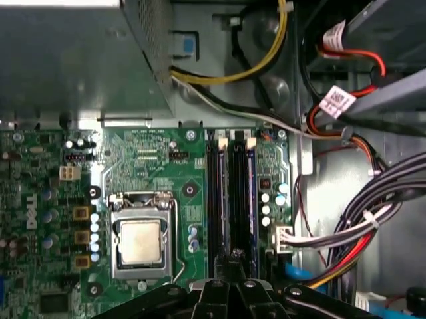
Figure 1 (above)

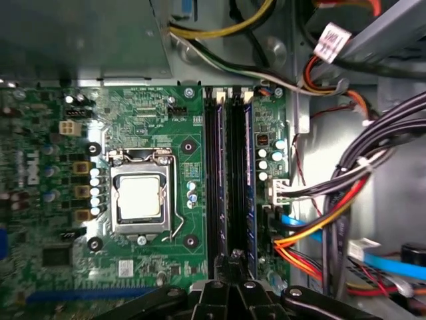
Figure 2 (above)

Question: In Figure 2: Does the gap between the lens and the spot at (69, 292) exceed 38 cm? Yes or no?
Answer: No

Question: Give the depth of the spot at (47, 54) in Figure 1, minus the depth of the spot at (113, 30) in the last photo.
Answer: -4.9 cm

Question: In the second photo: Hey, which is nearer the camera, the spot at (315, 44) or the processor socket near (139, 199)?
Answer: The spot at (315, 44)

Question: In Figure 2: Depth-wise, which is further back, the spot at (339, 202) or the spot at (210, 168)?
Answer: The spot at (210, 168)

